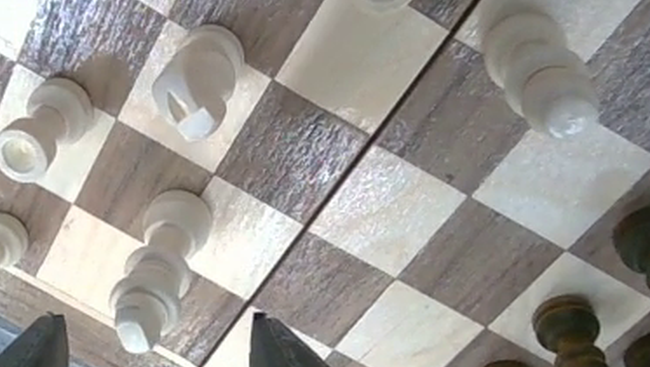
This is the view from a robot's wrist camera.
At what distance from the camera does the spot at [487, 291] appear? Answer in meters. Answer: Approximately 0.215 m.
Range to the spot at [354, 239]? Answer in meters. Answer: Approximately 0.208 m.
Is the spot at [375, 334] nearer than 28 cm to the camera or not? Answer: Yes.
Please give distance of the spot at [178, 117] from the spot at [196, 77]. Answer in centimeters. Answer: Best guess: 0.9 cm.
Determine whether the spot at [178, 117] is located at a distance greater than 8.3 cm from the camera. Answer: Yes.
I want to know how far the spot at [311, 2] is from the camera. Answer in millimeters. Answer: Estimated at 180 mm.
